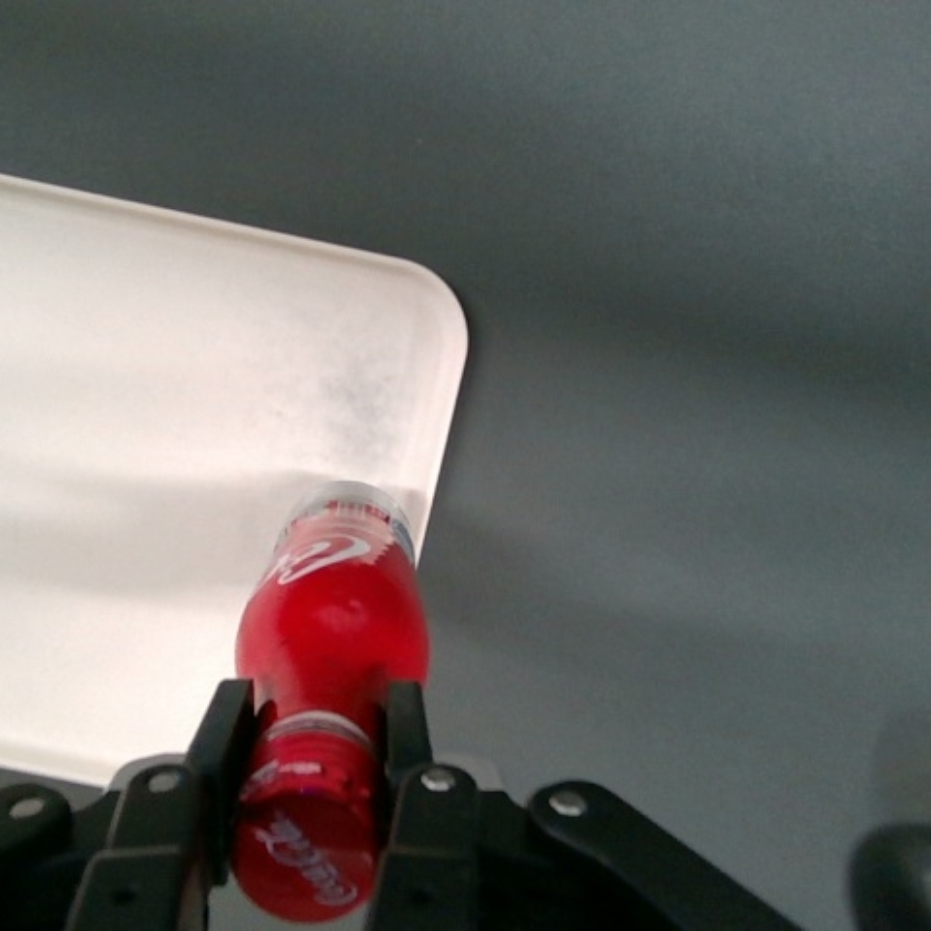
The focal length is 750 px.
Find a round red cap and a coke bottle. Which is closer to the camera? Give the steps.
Round red cap: at (305, 833), depth: about 12.0 cm
Coke bottle: at (332, 629), depth: about 16.8 cm
Depths: 12.0 < 16.8
Closer: round red cap
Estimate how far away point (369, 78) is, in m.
0.31
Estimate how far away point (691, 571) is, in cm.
34.6
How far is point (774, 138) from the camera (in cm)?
31.3
